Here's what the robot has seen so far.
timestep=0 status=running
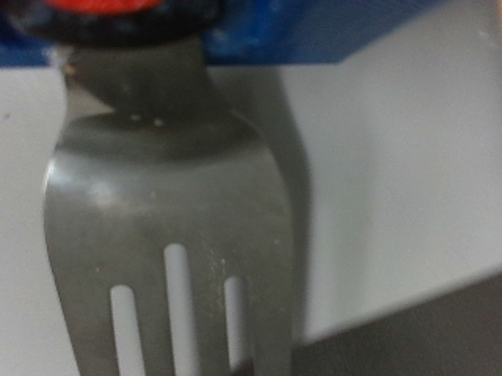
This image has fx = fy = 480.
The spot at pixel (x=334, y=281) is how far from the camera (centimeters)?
12.0

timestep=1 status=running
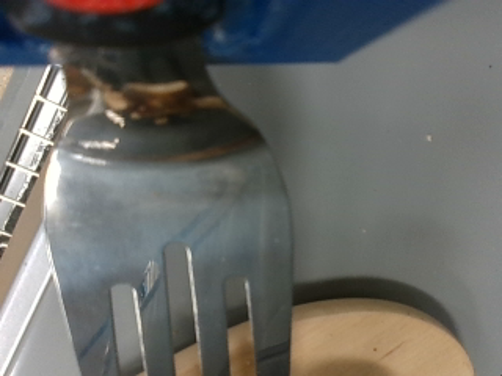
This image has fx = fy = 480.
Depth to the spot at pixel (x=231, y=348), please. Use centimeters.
14.3

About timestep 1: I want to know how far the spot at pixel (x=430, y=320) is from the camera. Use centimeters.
15.9

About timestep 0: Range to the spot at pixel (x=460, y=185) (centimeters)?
11.0

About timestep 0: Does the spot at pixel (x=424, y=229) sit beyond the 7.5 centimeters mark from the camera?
yes

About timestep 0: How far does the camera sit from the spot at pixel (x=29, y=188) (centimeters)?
9.9

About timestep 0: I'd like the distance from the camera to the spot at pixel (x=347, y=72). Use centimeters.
9.4

